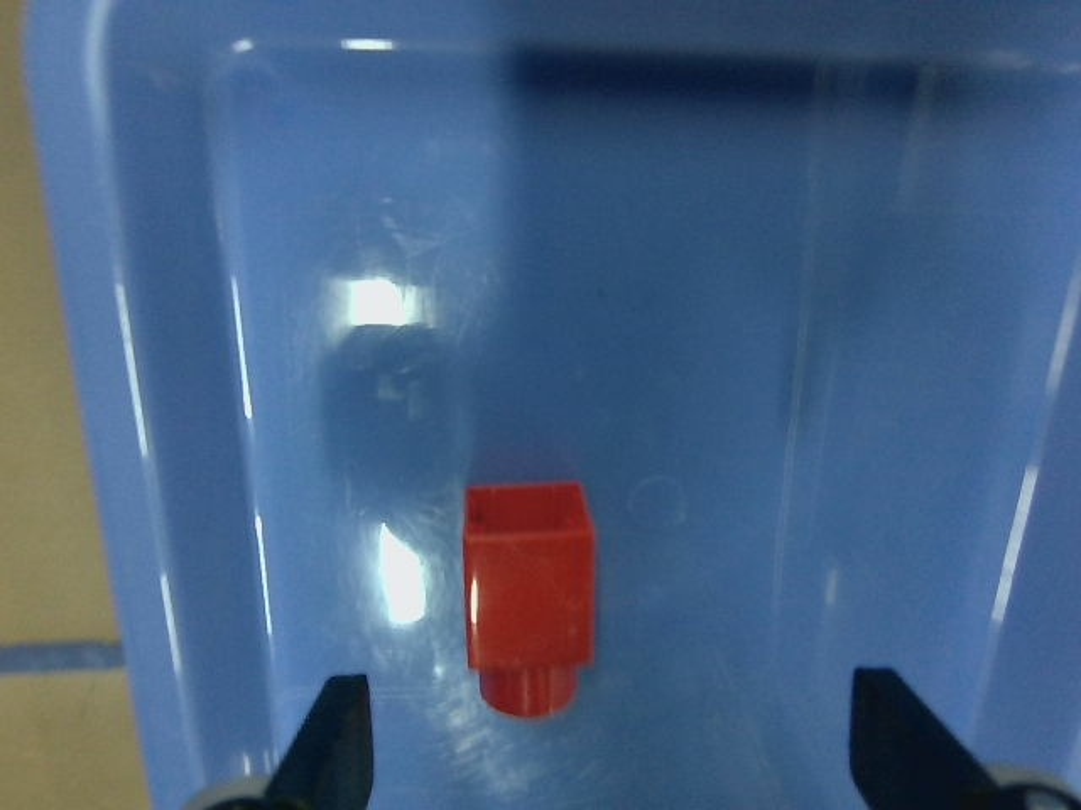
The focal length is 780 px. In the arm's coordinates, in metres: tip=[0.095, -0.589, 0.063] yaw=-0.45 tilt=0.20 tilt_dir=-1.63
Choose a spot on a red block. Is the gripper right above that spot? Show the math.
Red block: at (527, 544)
Going straight down, the gripper lands at: (585, 603)
Error right in the image ~ -0.014 m
Error up in the image ~ 0.017 m
Image right, in the arm's axes = (cos(yaw), sin(yaw)) = (cos(-0.45), sin(-0.45)) = (0.900, -0.435)
Image up, in the arm's axes = (-sin(yaw), cos(yaw)) = (0.435, 0.900)
Move = error right * image right + error up * image up = -0.014 * (0.900, -0.435) + 0.017 * (0.435, 0.900) = (-0.005, 0.021) m
New position = tip + move = (0.095, -0.589) + (-0.005, 0.021) = (0.090, -0.568) m
Length of the move = sqrt((-0.005)**2 + 0.021**2) = 0.022 m
Lined up (within 0.02 m)? 0.022 >= 0.02, so no
